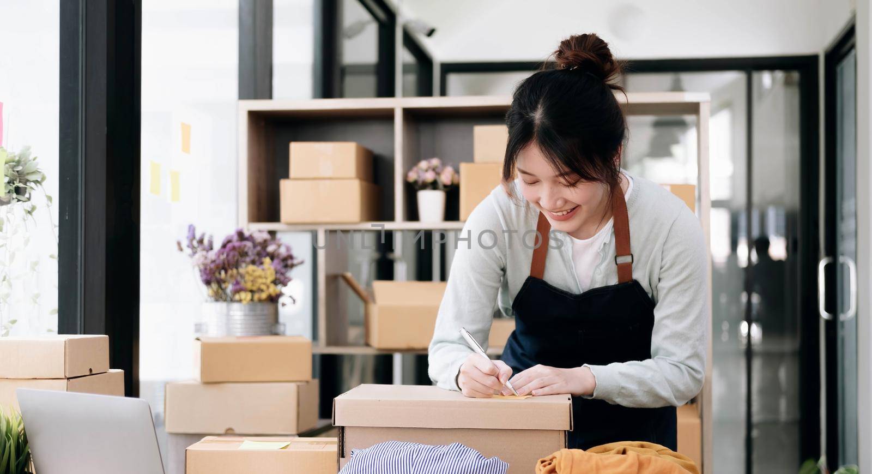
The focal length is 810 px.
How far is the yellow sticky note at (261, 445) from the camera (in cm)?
121.8
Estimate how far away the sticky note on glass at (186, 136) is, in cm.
250.0
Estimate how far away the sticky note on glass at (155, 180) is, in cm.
229.3
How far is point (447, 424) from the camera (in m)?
1.13
